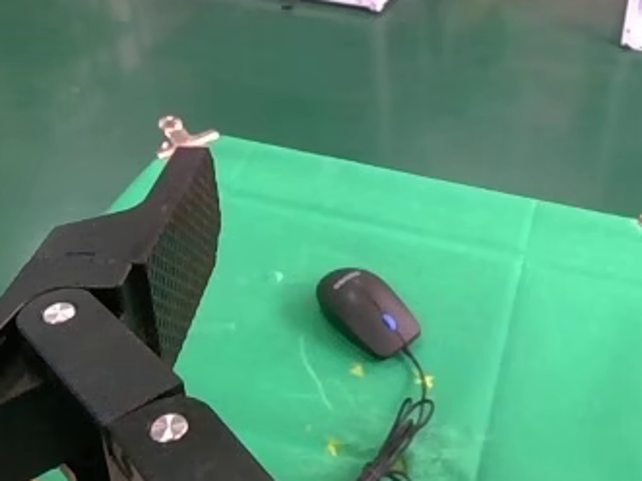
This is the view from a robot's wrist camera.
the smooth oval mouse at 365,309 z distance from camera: 0.702 metres
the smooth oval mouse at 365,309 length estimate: 0.088 metres
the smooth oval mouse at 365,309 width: 0.053 metres
